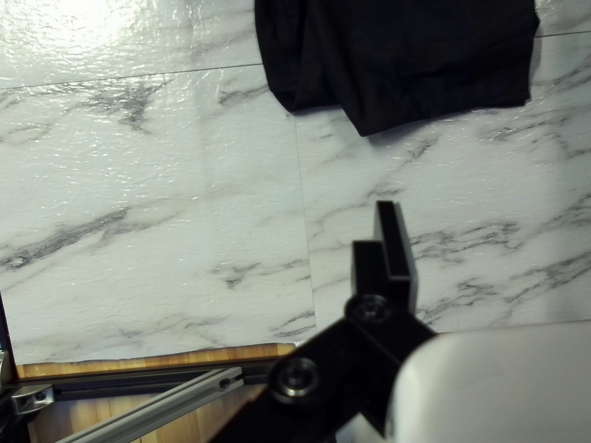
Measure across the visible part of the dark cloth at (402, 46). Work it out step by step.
Actual size: about 24.7 cm
Edges: (259, 46), (532, 46)
Apparent size = 532 - 259 = 273 px
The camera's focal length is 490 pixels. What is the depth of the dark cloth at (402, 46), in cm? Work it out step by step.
Depth = focal length * actual size / apparent size = 490 * 24.7 / 273 = 44.3 cm
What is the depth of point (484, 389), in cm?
7.0
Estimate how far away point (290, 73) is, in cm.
44.8
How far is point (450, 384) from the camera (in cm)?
7.1
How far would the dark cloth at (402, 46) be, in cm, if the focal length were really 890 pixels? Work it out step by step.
Depth = focal length * actual size / apparent size = 890 * 24.7 / 273 = 80.5 cm
